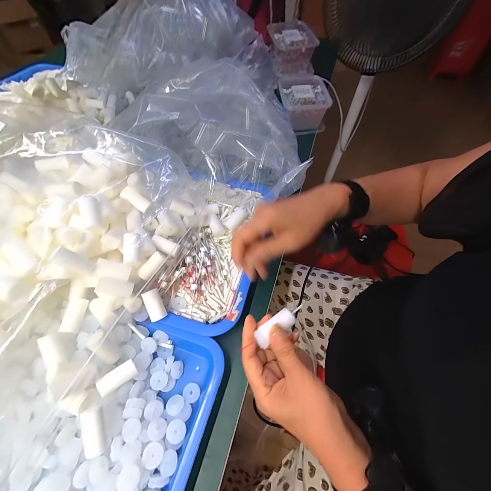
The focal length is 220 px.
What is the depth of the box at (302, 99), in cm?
59.1
